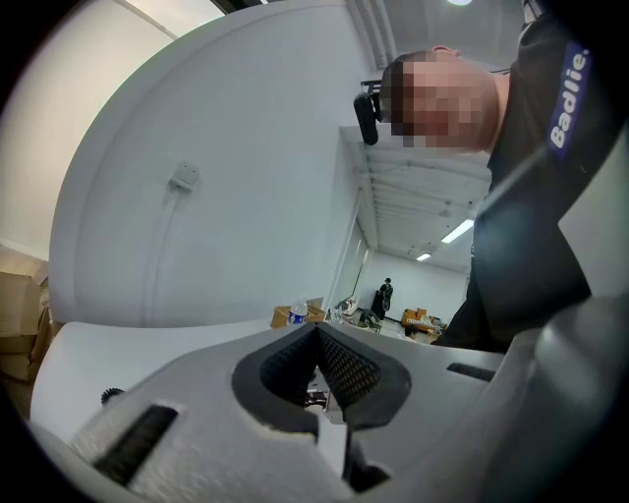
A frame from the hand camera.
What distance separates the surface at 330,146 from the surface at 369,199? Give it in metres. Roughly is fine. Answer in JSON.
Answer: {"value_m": 1.50}
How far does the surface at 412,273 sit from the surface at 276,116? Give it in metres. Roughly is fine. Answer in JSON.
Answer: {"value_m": 5.16}
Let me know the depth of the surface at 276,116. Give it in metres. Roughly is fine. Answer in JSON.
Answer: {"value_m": 0.60}
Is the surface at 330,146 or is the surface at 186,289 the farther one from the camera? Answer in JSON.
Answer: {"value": "surface at 330,146"}
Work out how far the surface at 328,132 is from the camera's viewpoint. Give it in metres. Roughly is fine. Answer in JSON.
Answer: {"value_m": 1.04}
